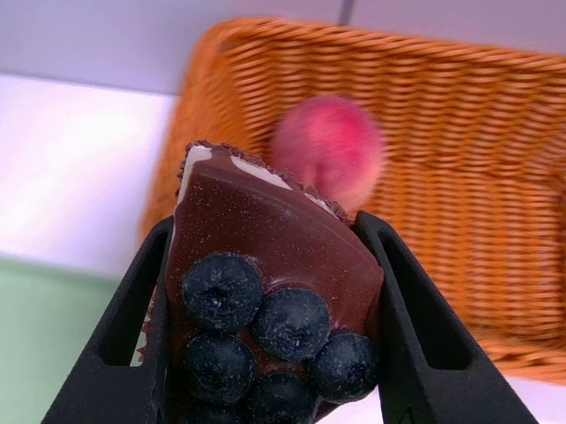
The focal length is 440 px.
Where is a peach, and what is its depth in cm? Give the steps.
Location: (326, 145)
Edge pixels: (284, 116), (379, 175)
Size in the image = sqrt((379 - 284)**2 + (175 - 116)**2) = 112 px
Physical size ~ 6.5 cm
Distance from the camera = focal length * physical size / size in the image = 440 * 6.5 / 112 = 25.5 cm
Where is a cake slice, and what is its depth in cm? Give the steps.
Location: (274, 274)
Edge pixels: (166, 296), (376, 307)
Size in the image = sqrt((376 - 166)**2 + (307 - 296)**2) = 210 px
Physical size ~ 4.1 cm
Distance from the camera = focal length * physical size / size in the image = 440 * 4.1 / 210 = 8.6 cm
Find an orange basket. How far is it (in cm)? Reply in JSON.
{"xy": [517, 195], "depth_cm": 31.0}
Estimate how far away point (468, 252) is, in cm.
29.6
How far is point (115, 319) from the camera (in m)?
0.083
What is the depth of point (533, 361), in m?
0.197
